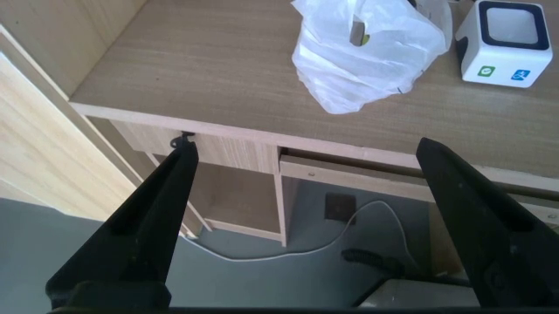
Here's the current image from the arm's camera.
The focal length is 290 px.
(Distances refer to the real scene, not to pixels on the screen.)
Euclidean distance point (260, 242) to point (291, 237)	11.1 centimetres.
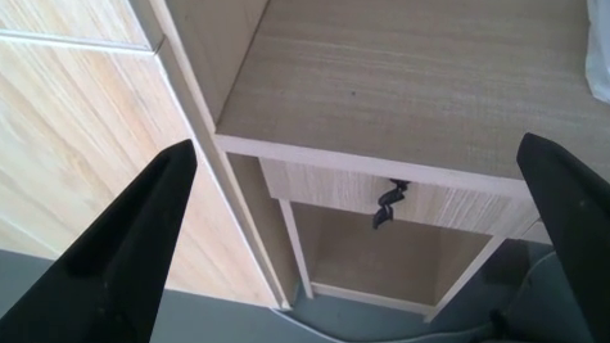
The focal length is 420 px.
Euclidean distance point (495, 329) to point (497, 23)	76.3 centimetres.
